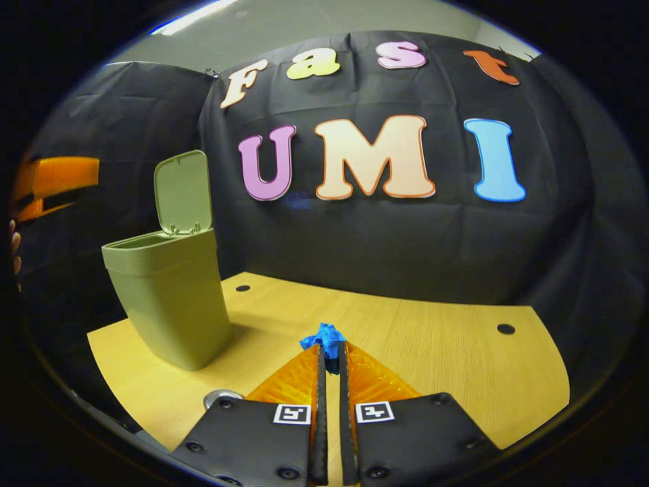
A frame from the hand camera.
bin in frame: true
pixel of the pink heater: not found
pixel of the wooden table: (439, 358)
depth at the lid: 436 millimeters
